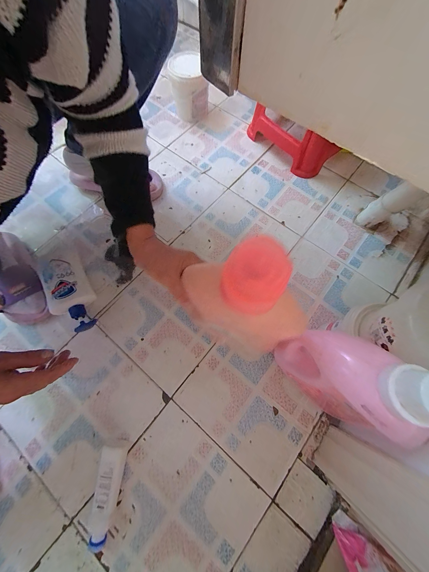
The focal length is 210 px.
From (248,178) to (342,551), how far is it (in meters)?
0.78

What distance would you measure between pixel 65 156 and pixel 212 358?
1.927ft

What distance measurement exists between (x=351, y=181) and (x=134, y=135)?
0.60 meters

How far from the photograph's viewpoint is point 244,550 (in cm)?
35.4

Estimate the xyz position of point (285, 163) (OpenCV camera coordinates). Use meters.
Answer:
(0.208, -0.356, 0.613)

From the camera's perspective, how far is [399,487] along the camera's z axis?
261mm

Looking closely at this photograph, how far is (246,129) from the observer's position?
0.66 meters

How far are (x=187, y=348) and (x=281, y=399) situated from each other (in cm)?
21.9

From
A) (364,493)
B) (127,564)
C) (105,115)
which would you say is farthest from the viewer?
(127,564)

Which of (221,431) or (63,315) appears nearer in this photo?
(221,431)

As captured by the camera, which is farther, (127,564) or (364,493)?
(127,564)

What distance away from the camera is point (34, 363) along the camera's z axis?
0.29m

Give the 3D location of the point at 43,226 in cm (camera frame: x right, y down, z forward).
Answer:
(-45.4, -15.9, 55.8)

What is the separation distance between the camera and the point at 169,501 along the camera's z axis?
37.2cm

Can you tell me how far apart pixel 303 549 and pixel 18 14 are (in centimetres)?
70.4

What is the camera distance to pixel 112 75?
213 mm

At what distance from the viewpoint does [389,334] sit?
283 mm

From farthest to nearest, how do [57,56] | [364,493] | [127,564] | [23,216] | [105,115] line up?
[23,216]
[127,564]
[364,493]
[105,115]
[57,56]

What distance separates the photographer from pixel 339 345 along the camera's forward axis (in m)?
0.29

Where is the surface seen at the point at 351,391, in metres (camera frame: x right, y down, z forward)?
(0.170, 0.131, 0.260)

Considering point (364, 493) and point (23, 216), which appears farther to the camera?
point (23, 216)

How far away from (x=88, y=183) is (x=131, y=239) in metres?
0.42

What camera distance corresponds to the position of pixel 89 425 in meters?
0.41
